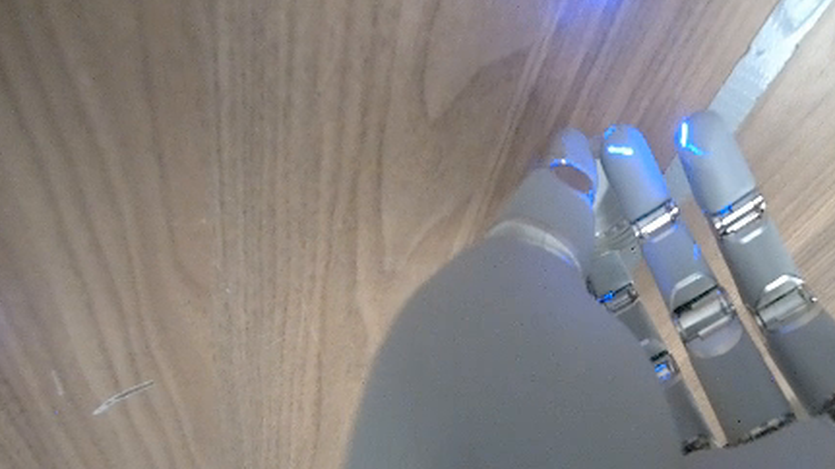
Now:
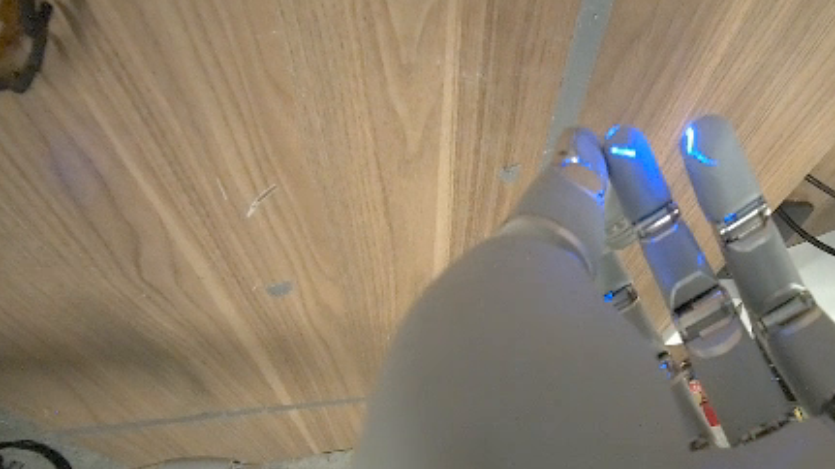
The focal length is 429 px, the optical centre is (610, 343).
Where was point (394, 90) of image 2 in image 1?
[364, 294]
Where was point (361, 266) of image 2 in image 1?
[262, 466]
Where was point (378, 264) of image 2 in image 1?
[288, 463]
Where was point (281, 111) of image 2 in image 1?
[188, 304]
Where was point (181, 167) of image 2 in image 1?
out of view
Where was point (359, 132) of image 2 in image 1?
[301, 333]
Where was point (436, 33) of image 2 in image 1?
[439, 246]
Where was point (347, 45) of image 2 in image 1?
[311, 245]
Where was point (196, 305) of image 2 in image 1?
out of view
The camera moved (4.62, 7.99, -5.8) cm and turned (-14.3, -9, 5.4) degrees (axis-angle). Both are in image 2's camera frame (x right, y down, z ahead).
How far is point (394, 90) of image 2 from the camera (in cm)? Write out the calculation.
Match in image 1: (364, 294)
Lens distortion: small, but non-square pixels can throw off triangulation
Depth ≈ 26.1 cm
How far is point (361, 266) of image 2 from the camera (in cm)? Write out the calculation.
Match in image 1: (262, 466)
Lens distortion: small, but non-square pixels can throw off triangulation
Depth ≈ 38.3 cm
